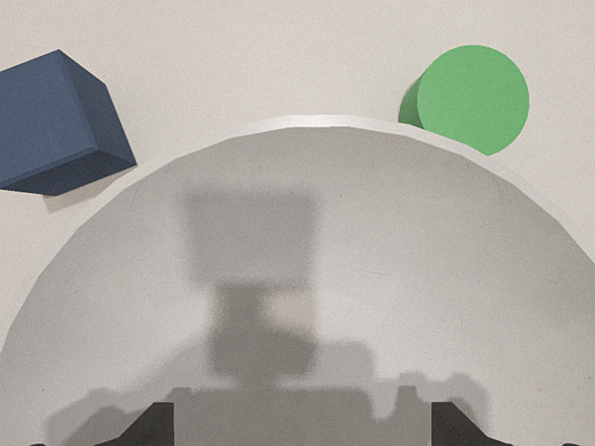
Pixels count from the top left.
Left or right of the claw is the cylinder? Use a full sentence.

Horizontally, the cylinder is offset from the gripper to the right.

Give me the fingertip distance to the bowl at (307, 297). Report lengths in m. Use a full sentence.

The bowl is located 0.042 m from the end effector's fingertips.

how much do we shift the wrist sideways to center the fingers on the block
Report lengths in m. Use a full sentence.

With respect to the gripper tips, the lateral displacement of the block is 0.070 m left.

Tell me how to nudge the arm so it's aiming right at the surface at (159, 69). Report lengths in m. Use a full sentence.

The horizontal and vertical correction to target the surface at (159, 69) is 0.052 m left and 0.112 m up.

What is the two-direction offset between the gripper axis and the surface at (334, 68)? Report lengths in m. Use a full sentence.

Aiming the tool tip at the surface at (334, 68) without moving forward requires 0.012 m right and 0.113 m up.

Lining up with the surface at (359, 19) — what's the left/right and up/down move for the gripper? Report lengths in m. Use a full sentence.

Along its own axes, the gripper should go toward the surface at (359, 19) by 0.021 m right and 0.131 m up.

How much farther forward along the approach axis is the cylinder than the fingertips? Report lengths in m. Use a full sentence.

The approach-axis offset between the TCP and the cylinder is 0.015 m.

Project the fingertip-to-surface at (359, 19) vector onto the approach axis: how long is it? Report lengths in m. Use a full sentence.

Along the gripper's pointing direction, the surface at (359, 19) lies ahead of the fingertips by 0.037 m.

